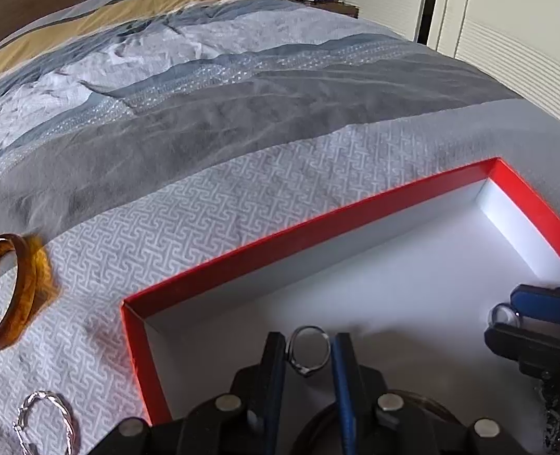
Next, the distance between the surface at (396, 447) and the surface at (263, 260). In centimeters, please.
Answer: approximately 7.9 cm
What's the distance to the surface at (350, 71) from the camera position, in centimeters?
Answer: approximately 32.6 cm
Is the surface at (263, 260) in excess of 20 cm from the lens?
Answer: no
Tell me how far into the scene the surface at (169, 52) sits, measured from the camera. In centimeters, please.
Answer: approximately 41.5 cm
Does the gap between the lens and the surface at (73, 178) exceed 9 cm?
Answer: yes
Depth reading at the surface at (98, 276), in centimeters?
Answer: approximately 14.3 cm
